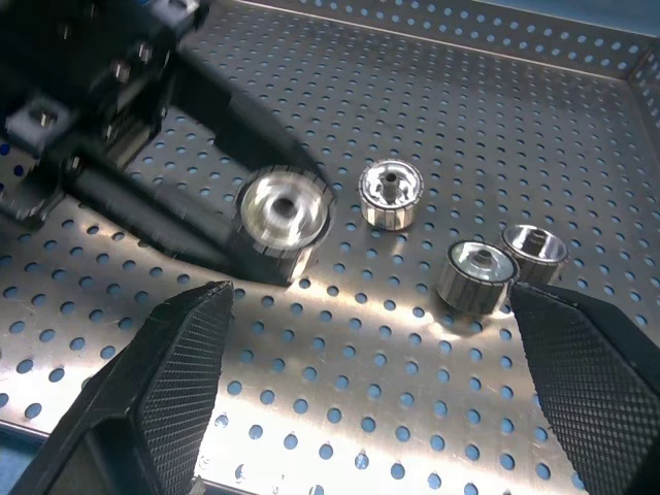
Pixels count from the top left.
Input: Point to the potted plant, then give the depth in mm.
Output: no potted plant visible
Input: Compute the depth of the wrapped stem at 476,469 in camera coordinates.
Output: not visible
Input: Can you tell how far point 406,394 is from the camera?
Output: 191 mm
Input: What's the distance from my viewpoint to point 444,326?
Output: 215 mm
Input: Is a steel tray visible? (Y/N)
Output: Y
